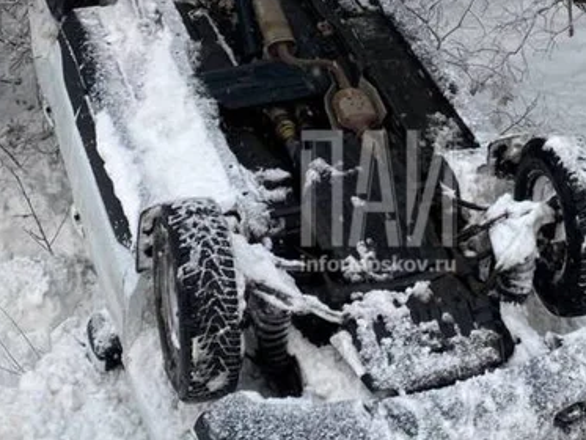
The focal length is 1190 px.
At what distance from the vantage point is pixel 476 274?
14.4 feet

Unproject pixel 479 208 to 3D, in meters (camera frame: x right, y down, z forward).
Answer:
(0.71, -0.05, 4.58)

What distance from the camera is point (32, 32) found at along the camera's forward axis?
5696 millimetres

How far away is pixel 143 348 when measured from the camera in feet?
14.2

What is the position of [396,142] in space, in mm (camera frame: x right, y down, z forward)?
(416, -313, 4784)

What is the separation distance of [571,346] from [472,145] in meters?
1.06

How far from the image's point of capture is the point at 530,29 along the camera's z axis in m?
7.14

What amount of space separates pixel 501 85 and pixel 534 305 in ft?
8.73

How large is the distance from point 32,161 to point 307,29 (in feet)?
6.22

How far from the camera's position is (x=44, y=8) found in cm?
560

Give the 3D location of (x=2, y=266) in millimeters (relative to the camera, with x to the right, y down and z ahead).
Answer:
(-1373, 219, 5551)

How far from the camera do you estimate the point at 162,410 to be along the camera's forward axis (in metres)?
4.14

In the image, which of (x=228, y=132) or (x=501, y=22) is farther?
(x=501, y=22)

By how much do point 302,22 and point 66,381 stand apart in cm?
190

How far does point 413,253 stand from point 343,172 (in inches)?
17.6

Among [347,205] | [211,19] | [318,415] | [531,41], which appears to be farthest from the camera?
[531,41]

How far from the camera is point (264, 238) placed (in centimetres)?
439

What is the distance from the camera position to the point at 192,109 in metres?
4.71

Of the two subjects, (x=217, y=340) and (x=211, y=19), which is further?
(x=211, y=19)

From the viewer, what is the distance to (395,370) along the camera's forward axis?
3999 mm

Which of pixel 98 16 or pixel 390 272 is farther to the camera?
pixel 98 16

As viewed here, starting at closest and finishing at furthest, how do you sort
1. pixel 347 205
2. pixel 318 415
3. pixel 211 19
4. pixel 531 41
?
pixel 318 415 < pixel 347 205 < pixel 211 19 < pixel 531 41

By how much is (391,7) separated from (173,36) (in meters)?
1.05
